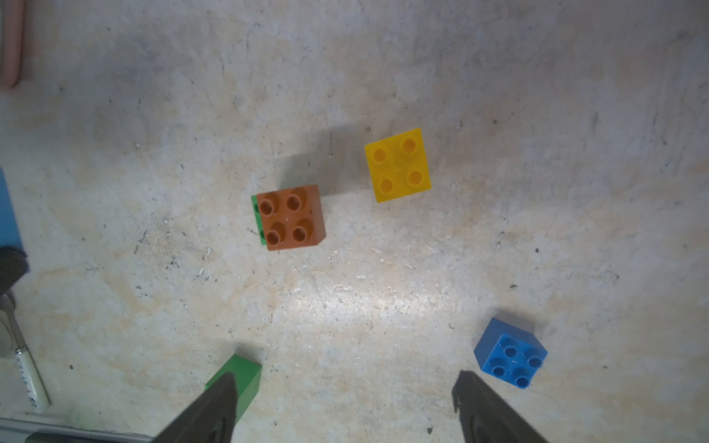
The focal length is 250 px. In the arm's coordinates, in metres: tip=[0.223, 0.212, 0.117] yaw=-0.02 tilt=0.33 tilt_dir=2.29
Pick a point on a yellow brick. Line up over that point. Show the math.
Yellow brick: at (397, 162)
Spot straight below the gripper: (382, 273)
Error right in the picture ≈ 0.010 m
Error up in the picture ≈ 0.077 m
Picture right, in the arm's axes = (cos(yaw), sin(yaw)) = (cos(-0.02), sin(-0.02)) = (1.000, -0.020)
Picture up, in the arm's axes = (-sin(yaw), cos(yaw)) = (0.020, 1.000)
Move = error right * picture right + error up * picture up = 0.010 * (1.000, -0.020) + 0.077 * (0.020, 1.000) = (0.012, 0.077) m
New position = tip + move = (0.223, 0.212) + (0.012, 0.077) = (0.235, 0.289) m
Length of the move = sqrt(0.012^2 + 0.077^2) = 0.078 m
Lined up to begin with (within 0.02 m)? 0.078 >= 0.02, so no
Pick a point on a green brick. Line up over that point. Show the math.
Green brick: at (245, 370)
Spot straight below the gripper: (382, 273)
Error right in the picture ≈ -0.124 m
Error up in the picture ≈ -0.096 m
Picture right, in the arm's axes = (cos(yaw), sin(yaw)) = (cos(-0.02), sin(-0.02)) = (1.000, -0.020)
Picture up, in the arm's axes = (-sin(yaw), cos(yaw)) = (0.020, 1.000)
Move = error right * picture right + error up * picture up = -0.124 * (1.000, -0.020) + (-0.096) * (0.020, 1.000) = (-0.126, -0.094) m
New position = tip + move = (0.223, 0.212) + (-0.126, -0.094) = (0.097, 0.118) m
Length of the move = sqrt((-0.126)^2 + (-0.094)^2) = 0.157 m
Lined up to begin with (within 0.02 m)? 0.157 >= 0.02, so no
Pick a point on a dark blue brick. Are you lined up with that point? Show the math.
Dark blue brick: at (510, 354)
Spot straight below the gripper: (382, 273)
Error right in the picture ≈ 0.090 m
Error up in the picture ≈ -0.039 m
Picture right, in the arm's axes = (cos(yaw), sin(yaw)) = (cos(-0.02), sin(-0.02)) = (1.000, -0.020)
Picture up, in the arm's axes = (-sin(yaw), cos(yaw)) = (0.020, 1.000)
Move = error right * picture right + error up * picture up = 0.090 * (1.000, -0.020) + (-0.039) * (0.020, 1.000) = (0.089, -0.041) m
New position = tip + move = (0.223, 0.212) + (0.089, -0.041) = (0.312, 0.171) m
Length of the move = sqrt(0.089^2 + (-0.041)^2) = 0.098 m
Lined up (within 0.02 m)? 0.098 >= 0.02, so no
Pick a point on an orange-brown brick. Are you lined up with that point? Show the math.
Orange-brown brick: at (289, 208)
Spot straight below the gripper: (382, 273)
Error right in the picture ≈ -0.045 m
Error up in the picture ≈ 0.054 m
Picture right, in the arm's axes = (cos(yaw), sin(yaw)) = (cos(-0.02), sin(-0.02)) = (1.000, -0.020)
Picture up, in the arm's axes = (-sin(yaw), cos(yaw)) = (0.020, 1.000)
Move = error right * picture right + error up * picture up = -0.045 * (1.000, -0.020) + 0.054 * (0.020, 1.000) = (-0.044, 0.055) m
New position = tip + move = (0.223, 0.212) + (-0.044, 0.055) = (0.179, 0.267) m
Length of the move = sqrt((-0.044)^2 + 0.055^2) = 0.070 m
Lined up (within 0.02 m)? 0.070 >= 0.02, so no
